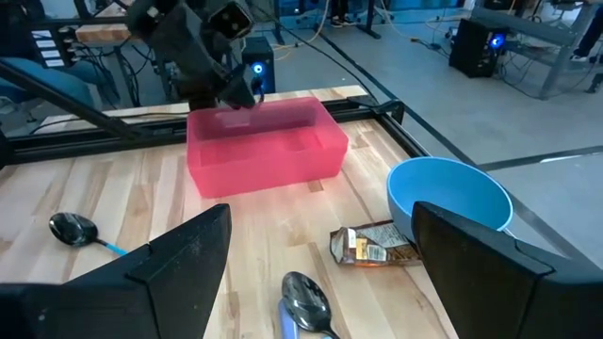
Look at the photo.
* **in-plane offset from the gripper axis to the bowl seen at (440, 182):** Right: 195 mm, then down: 124 mm
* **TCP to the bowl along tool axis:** 318 mm
